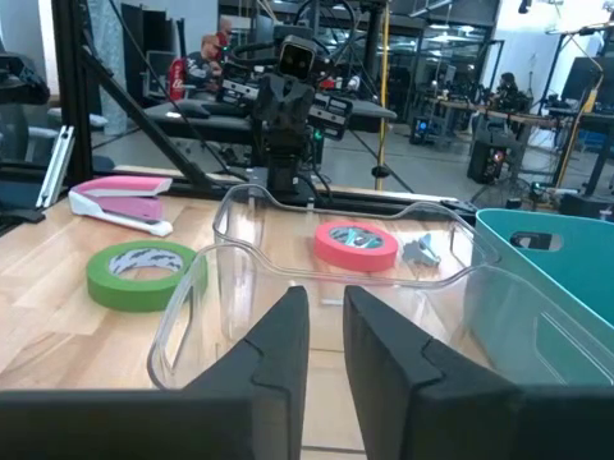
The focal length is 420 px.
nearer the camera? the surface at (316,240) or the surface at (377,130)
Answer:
surface at (316,240)
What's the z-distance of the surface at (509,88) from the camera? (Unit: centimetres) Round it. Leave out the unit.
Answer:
455
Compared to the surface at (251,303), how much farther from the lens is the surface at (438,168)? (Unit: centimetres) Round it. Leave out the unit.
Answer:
424
